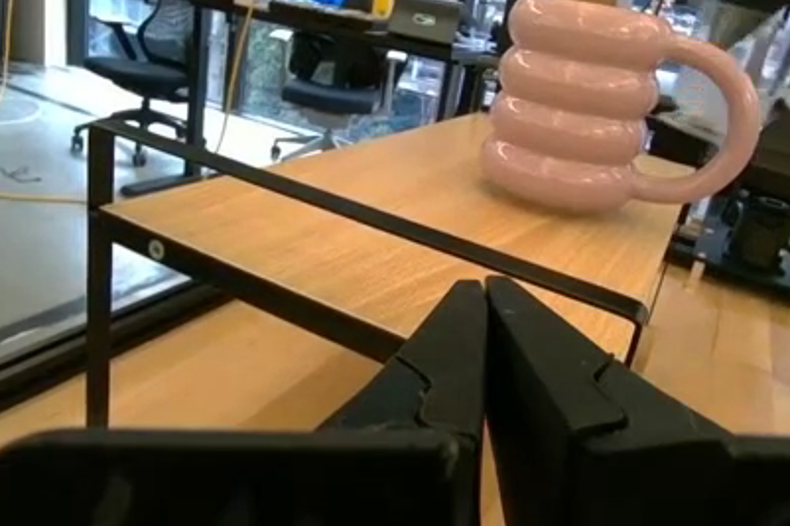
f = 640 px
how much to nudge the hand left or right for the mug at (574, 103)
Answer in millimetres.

61 mm right.

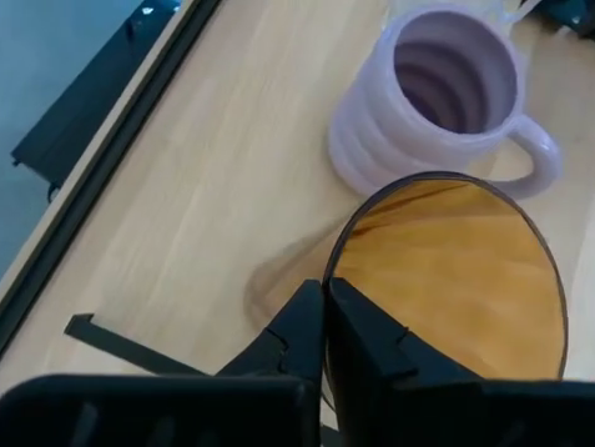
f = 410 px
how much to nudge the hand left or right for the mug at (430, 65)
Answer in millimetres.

78 mm right.

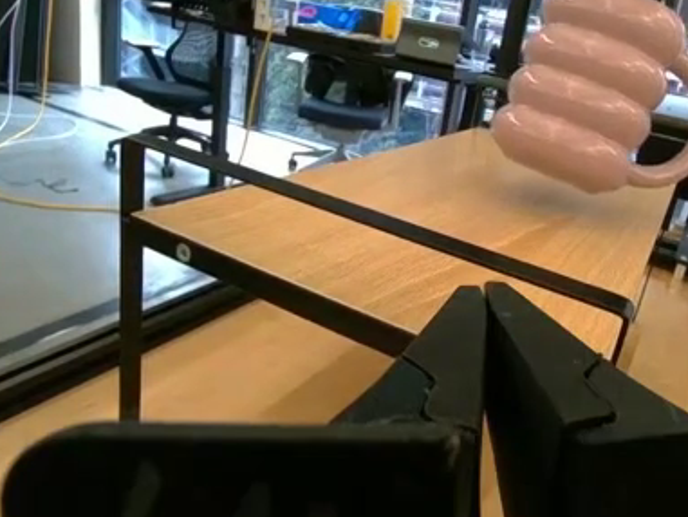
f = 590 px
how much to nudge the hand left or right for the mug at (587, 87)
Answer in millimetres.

71 mm right.

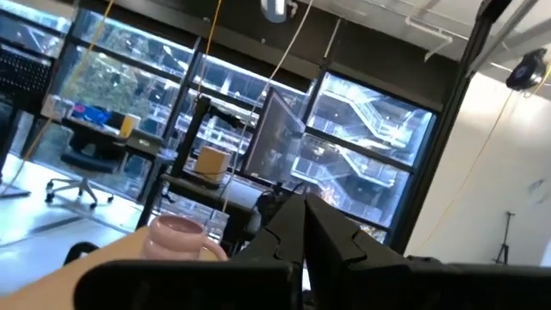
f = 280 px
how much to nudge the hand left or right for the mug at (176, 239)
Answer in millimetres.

152 mm left.

